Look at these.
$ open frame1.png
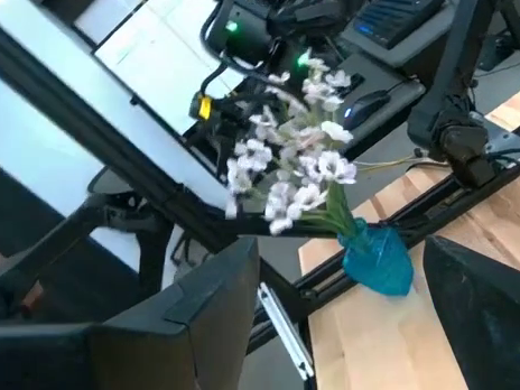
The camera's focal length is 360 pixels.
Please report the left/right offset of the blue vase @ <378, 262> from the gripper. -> right 7 cm
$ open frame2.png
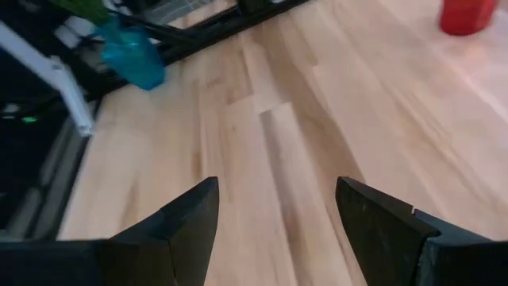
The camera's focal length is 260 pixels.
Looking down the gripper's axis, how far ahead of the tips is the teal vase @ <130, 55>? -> 36 cm
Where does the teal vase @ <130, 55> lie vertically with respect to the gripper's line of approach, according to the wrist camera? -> up 4 cm
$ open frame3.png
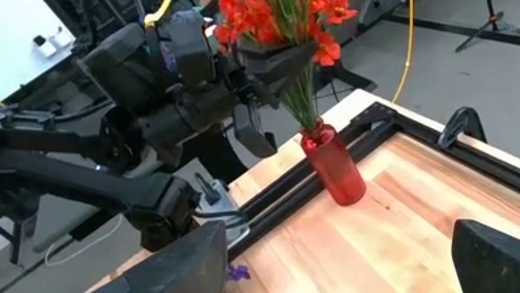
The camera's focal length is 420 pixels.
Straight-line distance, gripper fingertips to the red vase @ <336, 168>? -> 44 cm
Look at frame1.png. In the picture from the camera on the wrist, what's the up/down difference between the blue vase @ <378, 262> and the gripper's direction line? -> down 20 cm
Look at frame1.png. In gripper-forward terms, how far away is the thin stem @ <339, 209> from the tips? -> 28 cm
